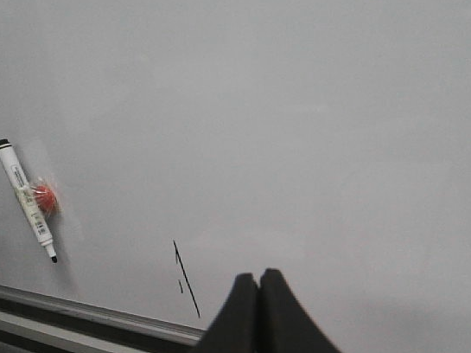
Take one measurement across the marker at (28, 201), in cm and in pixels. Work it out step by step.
Actual size ~ 13.6 cm
Edges: (0, 140), (56, 262)
Size in pixels = sqrt((56 - 0)**2 + (262 - 140)**2) = 134 px
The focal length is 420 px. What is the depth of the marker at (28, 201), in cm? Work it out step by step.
Depth = focal length * actual size / size in pixels = 420 * 13.6 / 134 = 42.6 cm
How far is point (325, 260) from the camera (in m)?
0.331
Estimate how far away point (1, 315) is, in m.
0.591
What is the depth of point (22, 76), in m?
0.420
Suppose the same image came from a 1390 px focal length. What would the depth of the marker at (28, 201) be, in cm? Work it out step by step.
Depth = focal length * actual size / size in pixels = 1390 * 13.6 / 134 = 141.1 cm
